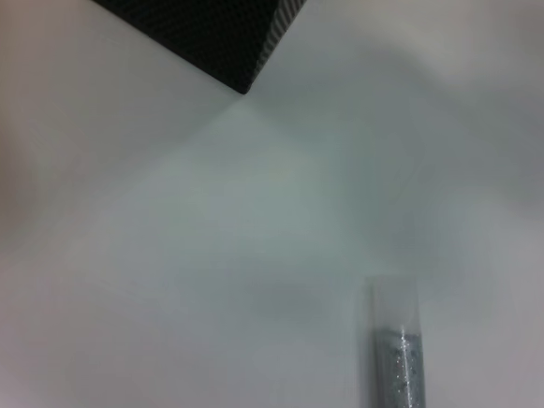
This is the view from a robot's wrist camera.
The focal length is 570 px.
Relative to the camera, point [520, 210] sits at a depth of 22 centimeters.
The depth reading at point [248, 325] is 19 centimeters.
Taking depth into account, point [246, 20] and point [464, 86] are 10 centimeters apart.
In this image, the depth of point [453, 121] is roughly 22 centimeters.
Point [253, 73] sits 20 centimeters from the camera.
